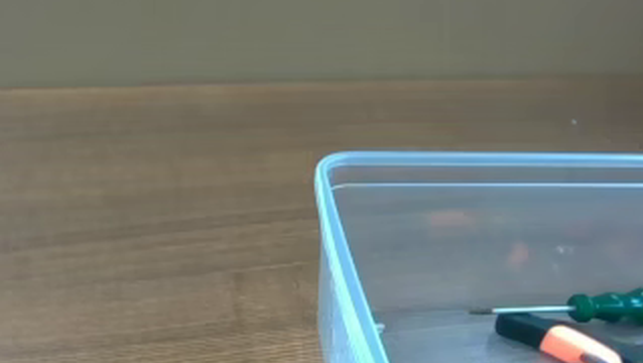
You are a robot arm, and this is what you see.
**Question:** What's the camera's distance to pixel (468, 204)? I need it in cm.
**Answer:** About 33.8 centimetres.

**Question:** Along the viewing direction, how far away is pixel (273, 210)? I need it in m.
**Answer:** About 0.446 metres.

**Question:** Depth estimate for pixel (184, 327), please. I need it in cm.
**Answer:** About 34.2 centimetres.

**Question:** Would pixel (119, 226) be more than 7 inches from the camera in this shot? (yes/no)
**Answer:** Yes.

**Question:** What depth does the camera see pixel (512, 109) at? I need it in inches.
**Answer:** About 25.2 inches.

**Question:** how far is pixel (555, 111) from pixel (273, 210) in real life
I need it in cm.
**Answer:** About 33.7 centimetres.

